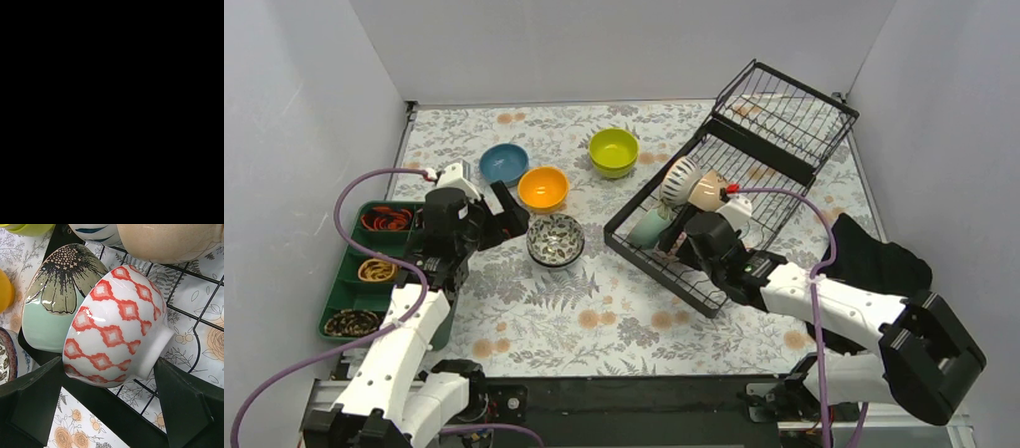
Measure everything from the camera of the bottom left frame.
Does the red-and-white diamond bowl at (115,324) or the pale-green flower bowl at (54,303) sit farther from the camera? The pale-green flower bowl, it's more distant.
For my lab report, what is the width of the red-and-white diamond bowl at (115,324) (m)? It measures about 0.067 m.
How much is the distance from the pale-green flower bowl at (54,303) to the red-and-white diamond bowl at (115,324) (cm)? The distance is about 6.0 cm.
